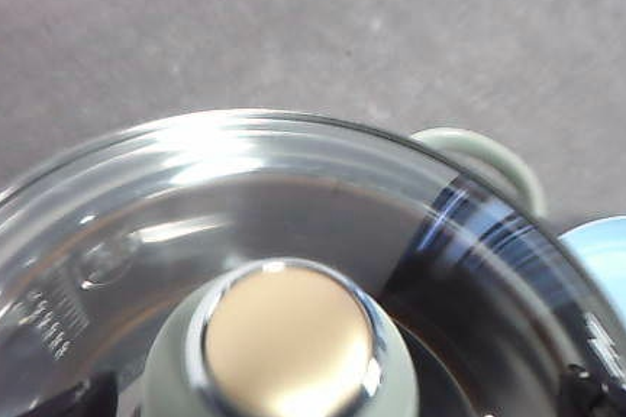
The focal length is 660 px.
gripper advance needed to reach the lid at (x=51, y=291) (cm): 8.9
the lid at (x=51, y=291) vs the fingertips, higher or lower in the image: higher
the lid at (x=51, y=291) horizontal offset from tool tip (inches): left by 3.8
